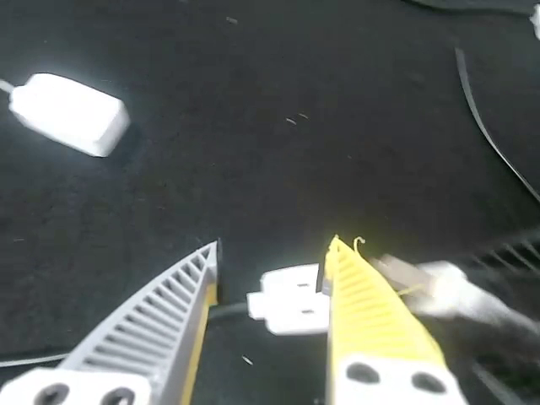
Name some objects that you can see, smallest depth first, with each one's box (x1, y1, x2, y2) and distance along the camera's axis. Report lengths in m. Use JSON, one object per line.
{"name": "white plastic connector", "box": [407, 262, 533, 326], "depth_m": 0.102}
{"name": "white cable", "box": [0, 353, 69, 369], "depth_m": 0.166}
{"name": "white plastic connector", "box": [247, 264, 330, 335], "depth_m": 0.172}
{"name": "black cable", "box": [0, 302, 248, 369], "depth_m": 0.185}
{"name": "white plastic connector", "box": [9, 73, 130, 157], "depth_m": 0.199}
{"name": "black cable", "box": [455, 48, 540, 204], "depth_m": 0.272}

